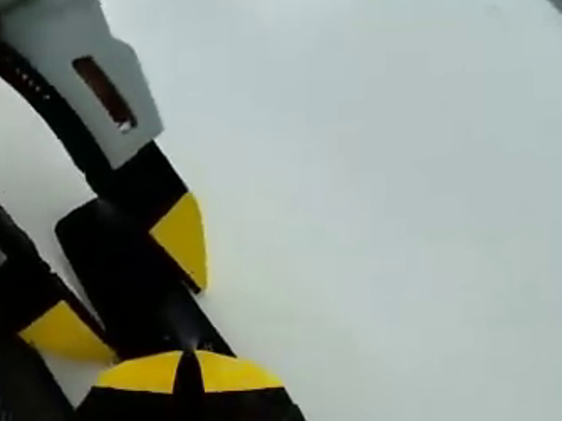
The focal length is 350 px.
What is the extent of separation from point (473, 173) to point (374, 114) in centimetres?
7.8

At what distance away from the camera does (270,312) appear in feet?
0.49

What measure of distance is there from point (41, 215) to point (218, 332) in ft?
0.35

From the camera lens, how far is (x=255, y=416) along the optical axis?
0.249ft

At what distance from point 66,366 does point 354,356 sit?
0.13 metres

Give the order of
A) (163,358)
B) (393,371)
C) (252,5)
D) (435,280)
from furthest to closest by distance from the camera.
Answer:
(252,5) → (435,280) → (393,371) → (163,358)

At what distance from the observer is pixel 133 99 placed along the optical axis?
102mm

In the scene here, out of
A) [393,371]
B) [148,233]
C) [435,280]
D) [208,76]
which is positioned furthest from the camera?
[208,76]

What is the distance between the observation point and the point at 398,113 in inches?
8.75

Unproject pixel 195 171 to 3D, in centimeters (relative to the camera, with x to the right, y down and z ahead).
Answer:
(-4.3, -2.0, 17.6)

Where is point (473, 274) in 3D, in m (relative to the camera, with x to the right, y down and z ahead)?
(0.112, 0.036, 0.177)

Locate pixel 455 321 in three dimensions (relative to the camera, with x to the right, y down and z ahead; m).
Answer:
(0.095, 0.057, 0.163)

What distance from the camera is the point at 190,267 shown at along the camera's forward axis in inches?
5.66

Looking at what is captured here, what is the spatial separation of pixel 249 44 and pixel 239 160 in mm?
103

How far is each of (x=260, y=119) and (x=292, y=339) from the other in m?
0.12

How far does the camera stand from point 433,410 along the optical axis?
0.465ft

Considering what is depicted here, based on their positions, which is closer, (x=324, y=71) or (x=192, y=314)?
(x=192, y=314)

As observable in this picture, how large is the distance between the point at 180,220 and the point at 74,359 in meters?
0.08

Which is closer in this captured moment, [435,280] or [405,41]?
[435,280]

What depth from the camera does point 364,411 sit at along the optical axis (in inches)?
5.42

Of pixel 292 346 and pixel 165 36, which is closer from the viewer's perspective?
pixel 292 346

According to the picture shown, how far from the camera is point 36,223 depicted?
14.6 cm

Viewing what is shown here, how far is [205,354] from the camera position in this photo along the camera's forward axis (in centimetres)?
10.7
